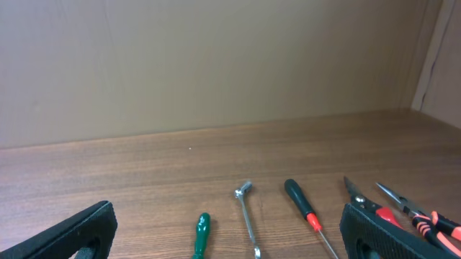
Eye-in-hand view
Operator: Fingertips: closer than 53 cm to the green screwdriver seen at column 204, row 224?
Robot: yes
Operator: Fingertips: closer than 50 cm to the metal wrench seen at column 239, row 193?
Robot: yes
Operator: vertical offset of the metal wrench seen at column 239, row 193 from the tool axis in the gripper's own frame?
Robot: down: 17.7 cm
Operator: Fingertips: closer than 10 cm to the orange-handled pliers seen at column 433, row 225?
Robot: no
